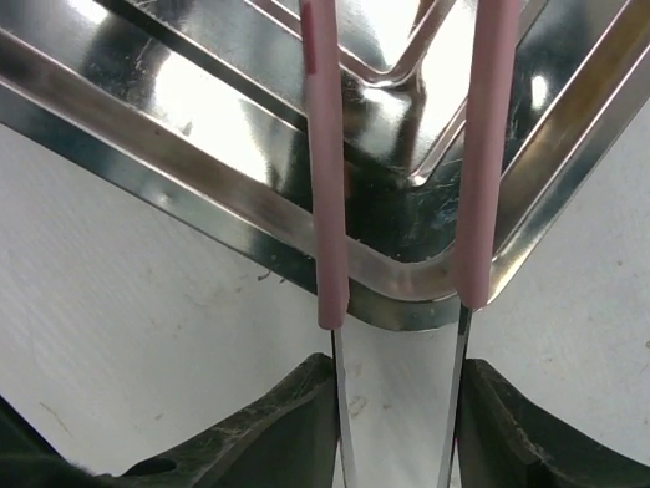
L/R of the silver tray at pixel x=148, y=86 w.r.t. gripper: left
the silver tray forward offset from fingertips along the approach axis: 6.7 cm
